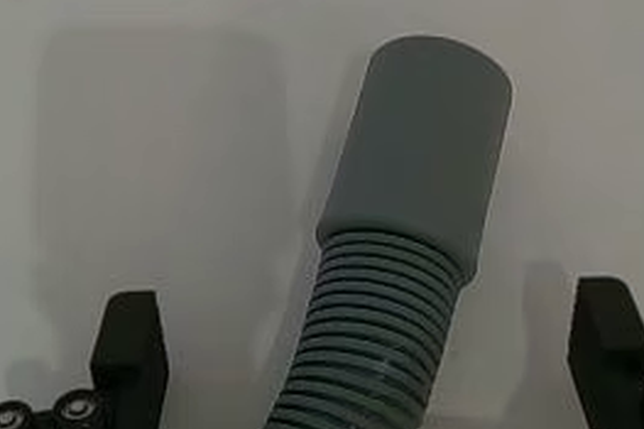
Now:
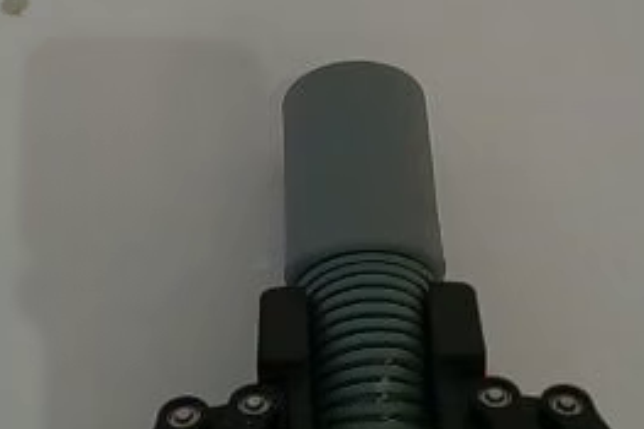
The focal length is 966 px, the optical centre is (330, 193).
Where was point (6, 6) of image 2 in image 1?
out of view
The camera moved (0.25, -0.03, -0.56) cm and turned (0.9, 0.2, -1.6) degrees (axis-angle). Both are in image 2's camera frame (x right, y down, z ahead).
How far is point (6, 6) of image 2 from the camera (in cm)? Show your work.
In image 1: out of view, so can't triangulate
Depth by eye ≈ 22.1 cm
